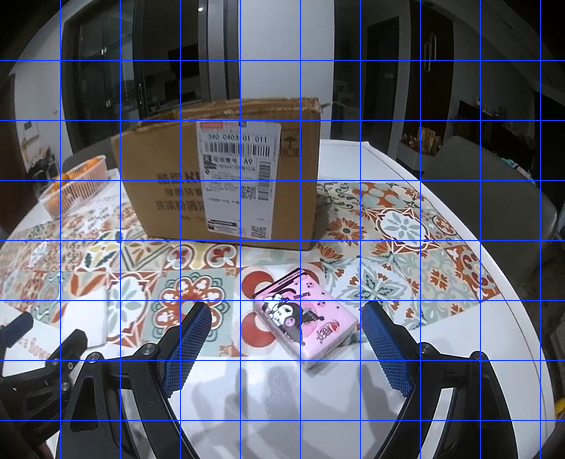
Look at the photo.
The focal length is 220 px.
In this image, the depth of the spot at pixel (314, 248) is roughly 250mm.
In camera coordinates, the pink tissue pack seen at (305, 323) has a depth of 150mm.
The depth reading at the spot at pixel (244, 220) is 223mm.
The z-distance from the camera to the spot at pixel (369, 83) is 2493mm.
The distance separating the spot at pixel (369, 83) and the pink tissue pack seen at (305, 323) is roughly 3651mm.
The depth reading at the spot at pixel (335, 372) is 145mm.
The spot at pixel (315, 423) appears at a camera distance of 115mm.
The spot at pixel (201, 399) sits 125mm from the camera.
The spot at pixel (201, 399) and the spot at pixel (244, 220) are 175mm apart.
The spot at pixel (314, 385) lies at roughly 138mm from the camera.
